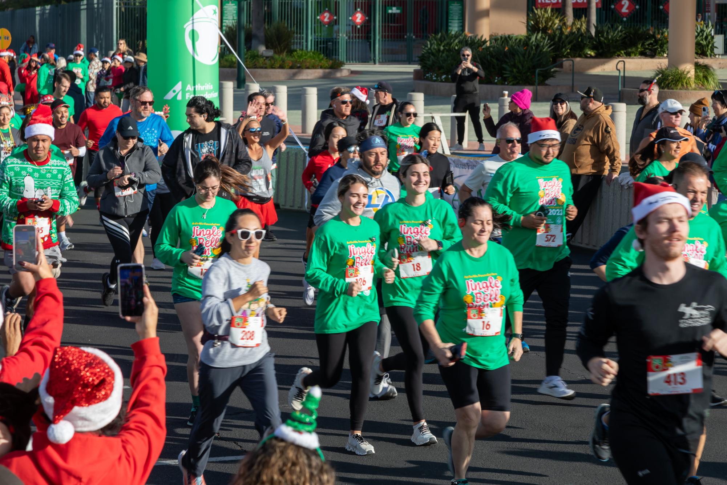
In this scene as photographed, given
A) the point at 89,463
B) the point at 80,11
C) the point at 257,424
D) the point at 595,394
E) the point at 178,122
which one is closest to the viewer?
the point at 89,463

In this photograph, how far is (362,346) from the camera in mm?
6102

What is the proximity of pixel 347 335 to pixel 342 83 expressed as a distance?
27500 millimetres

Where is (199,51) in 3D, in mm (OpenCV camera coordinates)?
(-2366, -2762, 14477)

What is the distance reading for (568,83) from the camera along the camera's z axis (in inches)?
1152

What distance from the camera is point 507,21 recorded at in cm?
3766

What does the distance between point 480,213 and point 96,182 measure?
16.3 feet

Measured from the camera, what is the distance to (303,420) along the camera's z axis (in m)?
2.78

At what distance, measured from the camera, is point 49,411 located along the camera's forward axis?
3188 millimetres

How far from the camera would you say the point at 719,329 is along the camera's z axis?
14.2ft

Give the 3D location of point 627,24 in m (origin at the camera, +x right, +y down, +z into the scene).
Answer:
(11.21, -9.24, 42.59)

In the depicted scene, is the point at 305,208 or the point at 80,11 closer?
the point at 305,208

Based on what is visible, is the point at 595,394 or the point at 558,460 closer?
the point at 558,460

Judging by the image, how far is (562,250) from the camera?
24.2ft

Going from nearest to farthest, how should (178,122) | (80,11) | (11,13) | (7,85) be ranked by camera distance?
1. (178,122)
2. (7,85)
3. (80,11)
4. (11,13)

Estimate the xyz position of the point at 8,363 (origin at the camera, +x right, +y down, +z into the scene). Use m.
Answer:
(-1.40, 0.48, 3.96)

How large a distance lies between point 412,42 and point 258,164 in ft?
107

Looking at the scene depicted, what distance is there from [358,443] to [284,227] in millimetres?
8510

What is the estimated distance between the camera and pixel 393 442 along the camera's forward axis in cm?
636

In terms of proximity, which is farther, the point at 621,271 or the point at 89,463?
the point at 621,271

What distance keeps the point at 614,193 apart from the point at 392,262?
6132 mm

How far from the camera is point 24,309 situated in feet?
32.2

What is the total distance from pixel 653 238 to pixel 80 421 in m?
2.49
